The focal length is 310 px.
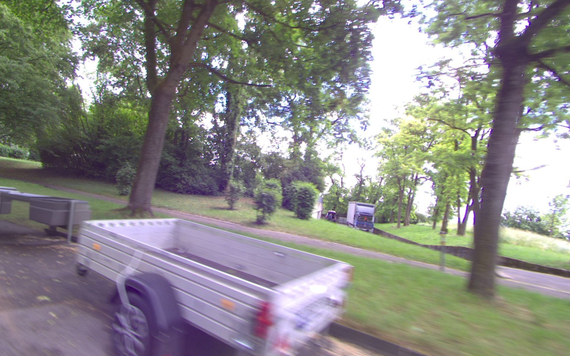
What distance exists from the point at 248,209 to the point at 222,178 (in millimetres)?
4875

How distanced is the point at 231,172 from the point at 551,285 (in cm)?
1620

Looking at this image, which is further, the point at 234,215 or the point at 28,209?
the point at 234,215

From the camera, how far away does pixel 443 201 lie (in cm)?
3600

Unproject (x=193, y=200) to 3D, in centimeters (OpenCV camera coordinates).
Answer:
(-534, 127, 1796)

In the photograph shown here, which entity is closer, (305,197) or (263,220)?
(263,220)

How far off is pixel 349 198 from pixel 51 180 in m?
48.3

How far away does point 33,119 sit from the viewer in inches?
616

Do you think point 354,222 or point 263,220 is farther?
point 354,222

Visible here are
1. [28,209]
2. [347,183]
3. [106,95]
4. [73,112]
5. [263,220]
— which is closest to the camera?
[28,209]

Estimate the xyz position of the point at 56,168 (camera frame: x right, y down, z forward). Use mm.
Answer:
(-18133, -716, 24364)

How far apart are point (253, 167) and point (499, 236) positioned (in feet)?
63.5

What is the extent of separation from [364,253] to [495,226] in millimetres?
4574

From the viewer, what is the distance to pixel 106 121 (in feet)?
82.0

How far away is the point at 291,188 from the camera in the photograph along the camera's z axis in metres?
21.9

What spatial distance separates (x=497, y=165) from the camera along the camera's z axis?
487 cm

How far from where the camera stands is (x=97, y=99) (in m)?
20.8

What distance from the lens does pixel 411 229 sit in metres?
36.1

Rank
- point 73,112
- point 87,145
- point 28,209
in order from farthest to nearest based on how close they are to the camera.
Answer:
point 87,145, point 73,112, point 28,209

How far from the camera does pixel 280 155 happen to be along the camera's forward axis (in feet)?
80.3

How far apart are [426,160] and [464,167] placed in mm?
3090

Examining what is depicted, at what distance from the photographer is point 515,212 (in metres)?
52.5

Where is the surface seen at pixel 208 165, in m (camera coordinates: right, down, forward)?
(-5.80, -0.91, 23.42)
